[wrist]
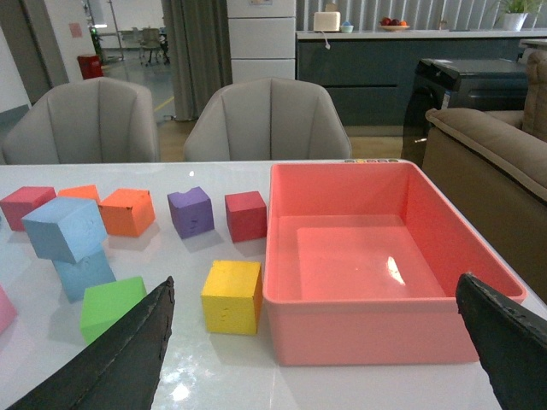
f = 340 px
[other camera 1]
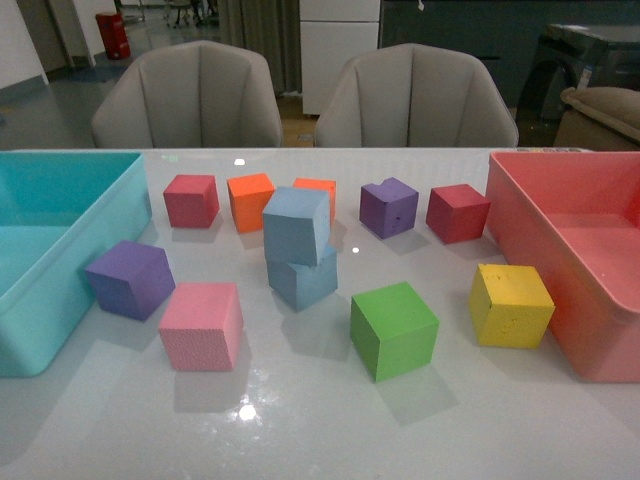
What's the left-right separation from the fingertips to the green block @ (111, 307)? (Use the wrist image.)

0.181 m to the left, roughly.

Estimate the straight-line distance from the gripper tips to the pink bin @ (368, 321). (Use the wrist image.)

Estimated at 0.251 m.

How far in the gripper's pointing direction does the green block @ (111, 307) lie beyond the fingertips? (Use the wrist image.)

Close to 0.181 m.

